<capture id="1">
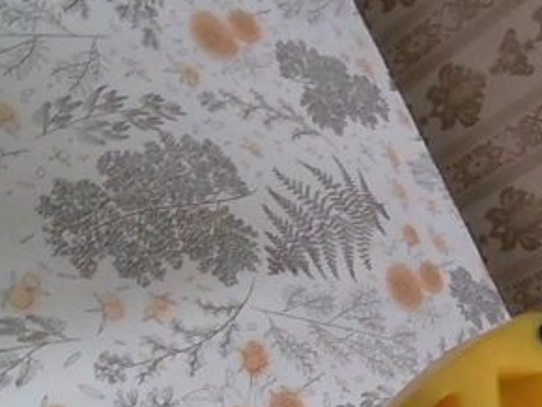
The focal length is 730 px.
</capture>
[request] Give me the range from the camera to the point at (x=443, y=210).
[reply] About 66.8 centimeters.
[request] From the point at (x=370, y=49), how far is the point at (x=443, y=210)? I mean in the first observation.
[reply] About 17.1 centimeters.
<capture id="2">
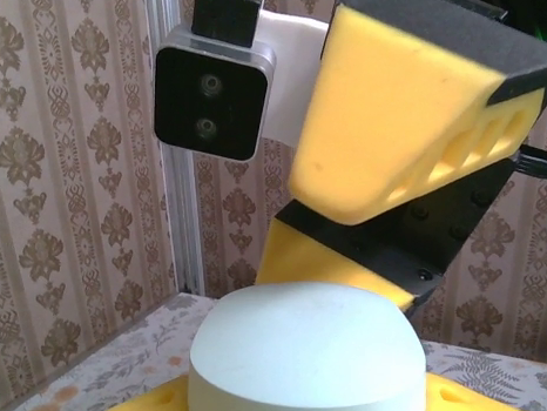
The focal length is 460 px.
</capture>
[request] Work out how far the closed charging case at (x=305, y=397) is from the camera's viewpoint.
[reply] About 5.8 centimeters.
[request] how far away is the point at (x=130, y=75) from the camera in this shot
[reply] About 76.0 centimeters.
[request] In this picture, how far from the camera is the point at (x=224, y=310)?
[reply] About 8.1 centimeters.
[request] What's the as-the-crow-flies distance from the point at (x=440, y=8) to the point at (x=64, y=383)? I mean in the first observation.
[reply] About 55.0 centimeters.
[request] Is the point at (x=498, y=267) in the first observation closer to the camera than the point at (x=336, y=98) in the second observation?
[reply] No.
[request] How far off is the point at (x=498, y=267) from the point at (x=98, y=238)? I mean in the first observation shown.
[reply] About 45.1 centimeters.
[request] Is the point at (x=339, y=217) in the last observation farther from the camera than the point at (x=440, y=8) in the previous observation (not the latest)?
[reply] No.
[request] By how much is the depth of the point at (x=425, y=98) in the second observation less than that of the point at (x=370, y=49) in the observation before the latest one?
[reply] 63.5 centimeters.
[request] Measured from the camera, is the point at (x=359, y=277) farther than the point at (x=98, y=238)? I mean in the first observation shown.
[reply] Yes.
